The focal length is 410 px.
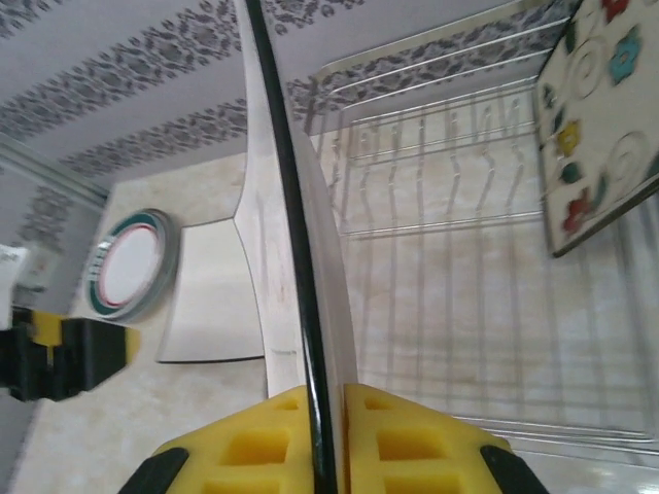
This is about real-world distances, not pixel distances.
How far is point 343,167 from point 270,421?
0.516 meters

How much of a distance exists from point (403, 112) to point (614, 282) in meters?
0.322

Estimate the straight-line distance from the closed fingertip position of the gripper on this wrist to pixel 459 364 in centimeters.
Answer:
34.2

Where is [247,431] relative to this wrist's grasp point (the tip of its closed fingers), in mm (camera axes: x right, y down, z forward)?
(-15, -4, -23)

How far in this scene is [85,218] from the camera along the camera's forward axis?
859 millimetres

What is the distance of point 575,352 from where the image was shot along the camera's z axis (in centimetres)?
35.8

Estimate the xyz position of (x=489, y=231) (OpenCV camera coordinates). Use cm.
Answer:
(17.2, -2.2, 43.6)

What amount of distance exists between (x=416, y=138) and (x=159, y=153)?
1.514 ft

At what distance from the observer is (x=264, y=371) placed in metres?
0.506

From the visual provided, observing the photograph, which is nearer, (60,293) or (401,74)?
(401,74)

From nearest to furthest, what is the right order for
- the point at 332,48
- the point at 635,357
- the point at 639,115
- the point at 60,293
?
the point at 639,115
the point at 635,357
the point at 332,48
the point at 60,293

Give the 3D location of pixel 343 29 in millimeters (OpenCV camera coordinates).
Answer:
(15, -244, 441)

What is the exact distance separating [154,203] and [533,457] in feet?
2.298

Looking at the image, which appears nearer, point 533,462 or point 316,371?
point 316,371

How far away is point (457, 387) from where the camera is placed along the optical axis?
393 mm

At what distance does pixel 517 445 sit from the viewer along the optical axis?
35.3 centimetres

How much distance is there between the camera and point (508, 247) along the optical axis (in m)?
0.420

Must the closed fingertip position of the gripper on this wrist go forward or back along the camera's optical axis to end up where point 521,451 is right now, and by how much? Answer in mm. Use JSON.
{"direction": "forward", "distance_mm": 256}

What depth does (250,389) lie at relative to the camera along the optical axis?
505 millimetres

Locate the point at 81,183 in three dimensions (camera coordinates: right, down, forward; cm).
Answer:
(-51.5, -14.1, 83.4)

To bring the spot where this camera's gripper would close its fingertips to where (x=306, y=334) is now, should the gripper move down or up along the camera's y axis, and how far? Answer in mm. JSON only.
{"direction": "up", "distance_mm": 21}

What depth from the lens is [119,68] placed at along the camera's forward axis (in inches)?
21.14

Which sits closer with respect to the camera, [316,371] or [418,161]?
[316,371]

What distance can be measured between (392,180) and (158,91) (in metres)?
0.356

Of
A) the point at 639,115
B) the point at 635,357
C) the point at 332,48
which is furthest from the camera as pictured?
the point at 332,48

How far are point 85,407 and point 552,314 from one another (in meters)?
0.680

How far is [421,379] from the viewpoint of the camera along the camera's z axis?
1.353 feet
